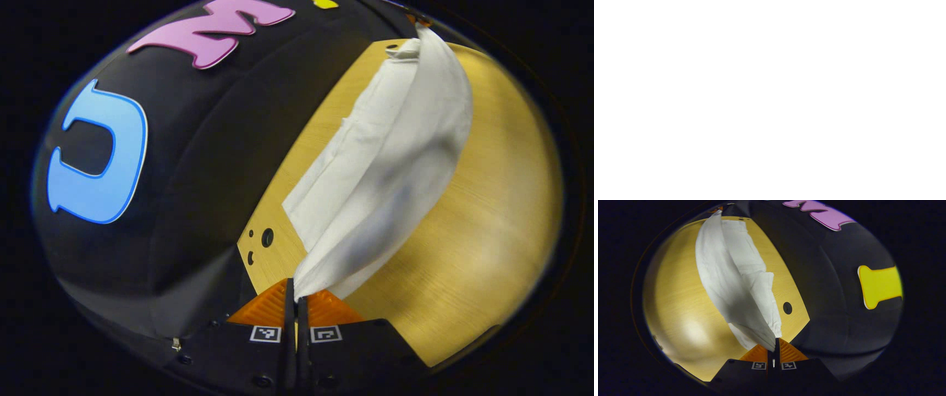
d_depth(the spot at [809, 308], the spot at [808, 266]) ... 4 inches
the spot at [823, 254] z-depth ... 9 inches
the spot at [773, 250]–the spot at [808, 266] distance ... 9 inches
